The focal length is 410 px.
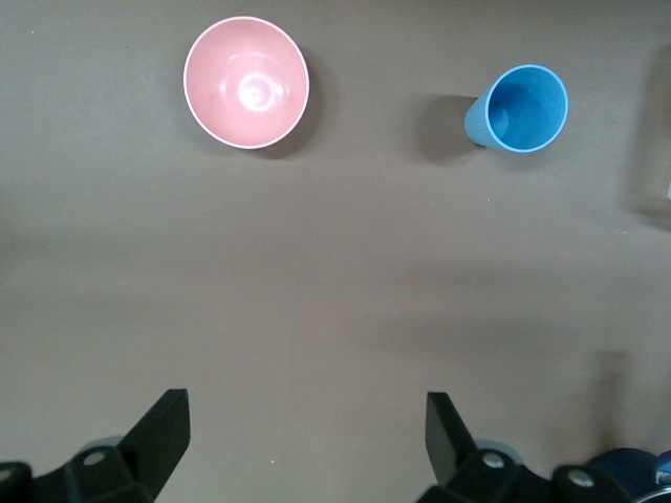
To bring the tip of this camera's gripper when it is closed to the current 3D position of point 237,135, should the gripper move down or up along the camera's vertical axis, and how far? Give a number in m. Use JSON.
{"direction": "up", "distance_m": 0.197}

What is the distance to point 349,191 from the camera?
513 millimetres

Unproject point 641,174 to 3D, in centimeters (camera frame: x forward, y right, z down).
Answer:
(51.4, 38.8, -10.1)

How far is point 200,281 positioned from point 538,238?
1.462ft

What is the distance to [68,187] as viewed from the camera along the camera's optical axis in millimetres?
507

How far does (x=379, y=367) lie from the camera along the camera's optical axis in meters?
0.56

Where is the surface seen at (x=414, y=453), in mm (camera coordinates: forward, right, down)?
(585, 111, 290)

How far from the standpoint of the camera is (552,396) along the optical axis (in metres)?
0.57

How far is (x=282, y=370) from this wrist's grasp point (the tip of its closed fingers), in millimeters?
411

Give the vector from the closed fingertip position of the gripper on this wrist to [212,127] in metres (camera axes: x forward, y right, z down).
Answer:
(0.293, -0.131, -0.202)

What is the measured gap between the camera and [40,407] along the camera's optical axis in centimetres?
56.3

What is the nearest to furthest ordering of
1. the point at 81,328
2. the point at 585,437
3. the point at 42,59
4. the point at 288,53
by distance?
the point at 288,53 < the point at 42,59 < the point at 81,328 < the point at 585,437

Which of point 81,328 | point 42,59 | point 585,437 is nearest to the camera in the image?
point 42,59

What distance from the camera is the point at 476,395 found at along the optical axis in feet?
1.87

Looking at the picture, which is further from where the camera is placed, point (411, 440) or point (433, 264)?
point (411, 440)

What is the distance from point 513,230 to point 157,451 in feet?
1.64

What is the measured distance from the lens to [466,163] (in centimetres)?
50.9

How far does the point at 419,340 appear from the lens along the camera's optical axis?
552 mm

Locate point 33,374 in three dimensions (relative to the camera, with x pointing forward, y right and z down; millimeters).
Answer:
(554, -421, 168)

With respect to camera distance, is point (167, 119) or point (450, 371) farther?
point (450, 371)

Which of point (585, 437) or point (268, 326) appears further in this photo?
point (585, 437)

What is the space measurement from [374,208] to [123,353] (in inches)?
15.47

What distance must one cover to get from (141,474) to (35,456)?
642 mm

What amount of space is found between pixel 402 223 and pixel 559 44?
0.934 feet

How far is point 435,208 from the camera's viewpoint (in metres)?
0.52

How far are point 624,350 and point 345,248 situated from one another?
41.5cm

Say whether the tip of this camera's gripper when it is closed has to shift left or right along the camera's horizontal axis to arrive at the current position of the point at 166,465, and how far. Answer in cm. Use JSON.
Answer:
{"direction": "left", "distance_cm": 4.5}
